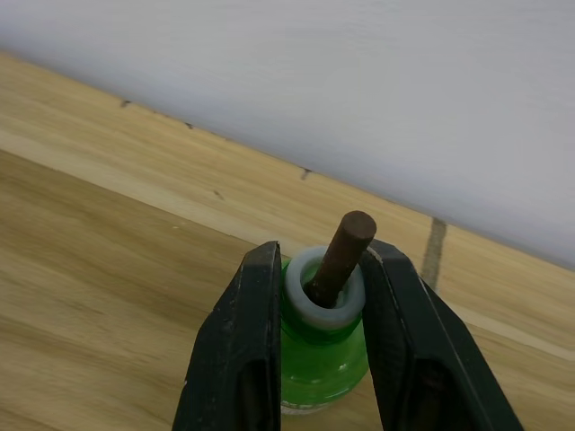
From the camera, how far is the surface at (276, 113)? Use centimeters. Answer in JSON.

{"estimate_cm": 24.0}

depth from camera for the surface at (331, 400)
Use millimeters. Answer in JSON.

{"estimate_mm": 99}

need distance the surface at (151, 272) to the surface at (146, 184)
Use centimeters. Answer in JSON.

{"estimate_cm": 4.8}

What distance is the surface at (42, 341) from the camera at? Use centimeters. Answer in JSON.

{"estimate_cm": 12.3}

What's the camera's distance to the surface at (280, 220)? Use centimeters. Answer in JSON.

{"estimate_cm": 17.8}

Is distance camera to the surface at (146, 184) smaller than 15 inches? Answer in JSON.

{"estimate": true}

